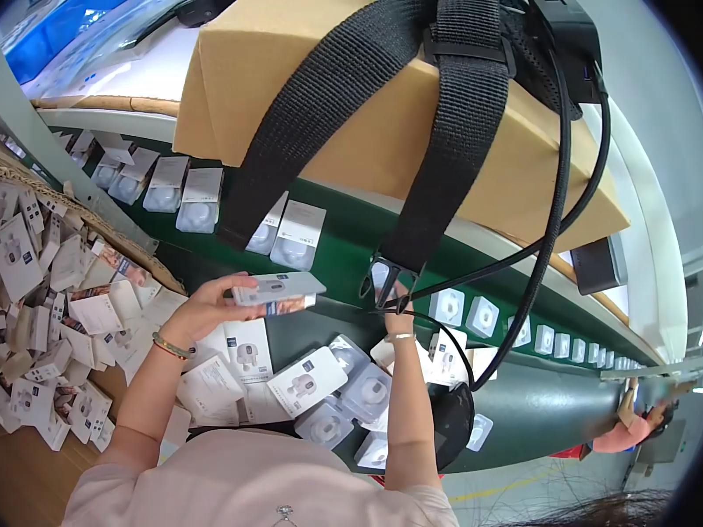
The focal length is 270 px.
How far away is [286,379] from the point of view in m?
0.450

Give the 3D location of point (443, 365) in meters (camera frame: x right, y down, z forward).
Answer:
(0.217, 0.233, 0.569)

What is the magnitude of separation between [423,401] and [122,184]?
803 mm

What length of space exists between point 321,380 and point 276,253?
0.904ft

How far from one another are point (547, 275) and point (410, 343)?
262 mm

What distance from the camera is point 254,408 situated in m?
0.435

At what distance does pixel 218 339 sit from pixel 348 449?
36.1 cm

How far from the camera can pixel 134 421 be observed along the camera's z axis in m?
0.218

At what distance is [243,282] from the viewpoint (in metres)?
0.384

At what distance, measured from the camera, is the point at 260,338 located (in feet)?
1.568

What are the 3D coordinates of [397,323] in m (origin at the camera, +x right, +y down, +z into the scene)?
(0.079, 0.101, 0.446)

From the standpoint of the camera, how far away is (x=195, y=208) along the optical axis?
1.712 feet

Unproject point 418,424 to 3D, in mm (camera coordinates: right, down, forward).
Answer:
(108, 247, 355)

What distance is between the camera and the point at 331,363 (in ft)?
1.591

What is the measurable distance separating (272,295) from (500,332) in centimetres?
65.3

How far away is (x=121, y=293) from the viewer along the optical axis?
13.68 inches

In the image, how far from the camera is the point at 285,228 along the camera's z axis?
557 millimetres

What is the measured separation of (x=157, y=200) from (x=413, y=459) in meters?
0.726
